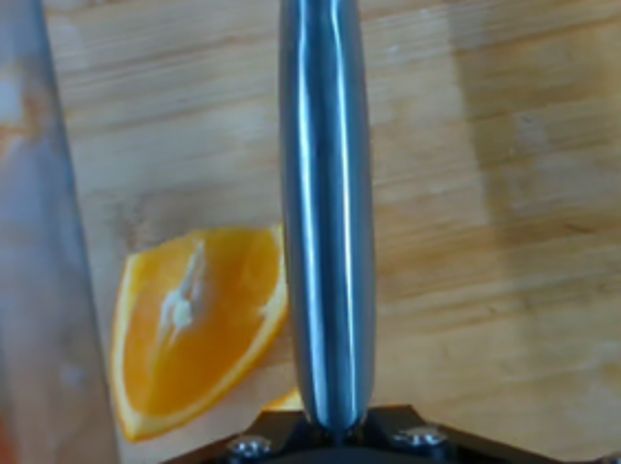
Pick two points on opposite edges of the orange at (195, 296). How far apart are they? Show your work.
Actual size ≈ 5.2 cm
Opposite edges: (189, 234), (206, 409)
Size in pixels = √((206 − 189)² + (409 − 234)²) = 176 px
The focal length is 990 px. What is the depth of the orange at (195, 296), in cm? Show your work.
Distance from the camera = focal length × actual size ÷ size in pixels = 990 × 5.2 ÷ 176 = 29.2 cm
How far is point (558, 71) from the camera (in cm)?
30.8
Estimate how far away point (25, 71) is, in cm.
33.1
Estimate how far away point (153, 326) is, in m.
0.273
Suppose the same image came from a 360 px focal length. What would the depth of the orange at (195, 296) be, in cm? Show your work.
Distance from the camera = focal length × actual size ÷ size in pixels = 360 × 5.2 ÷ 176 = 10.6 cm
